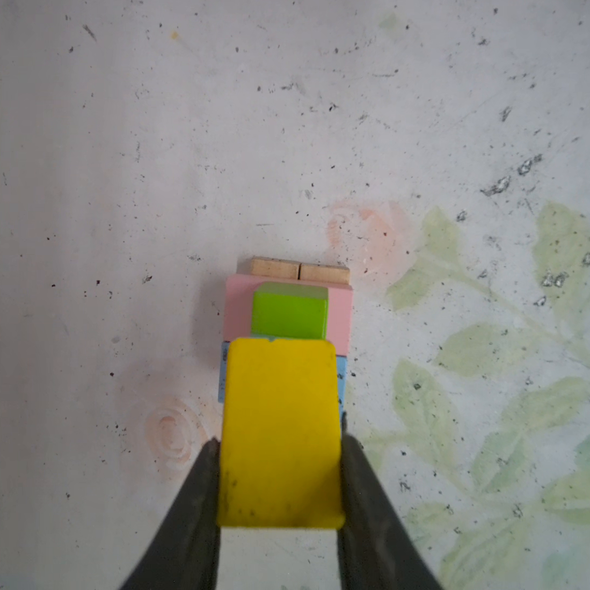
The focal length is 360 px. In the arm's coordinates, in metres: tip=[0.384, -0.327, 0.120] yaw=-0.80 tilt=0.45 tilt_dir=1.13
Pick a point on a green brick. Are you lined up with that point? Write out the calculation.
Green brick: at (291, 306)
Going straight down, the gripper lands at: (277, 465)
Error right in the picture: about -0.003 m
Error up in the picture: about 0.030 m
Picture right, in the arm's axes = (cos(yaw), sin(yaw)) = (cos(-0.80), sin(-0.80)) = (0.697, -0.717)
Picture up, in the arm's axes = (-sin(yaw), cos(yaw)) = (0.717, 0.697)
Move = error right * picture right + error up * picture up = -0.003 * (0.697, -0.717) + 0.030 * (0.717, 0.697) = (0.019, 0.023) m
New position = tip + move = (0.384, -0.327) + (0.019, 0.023) = (0.403, -0.304) m
Distance to move = sqrt(0.019^2 + 0.023^2) = 0.030 m
Lined up (within 0.02 m)? 0.030 >= 0.02, so no
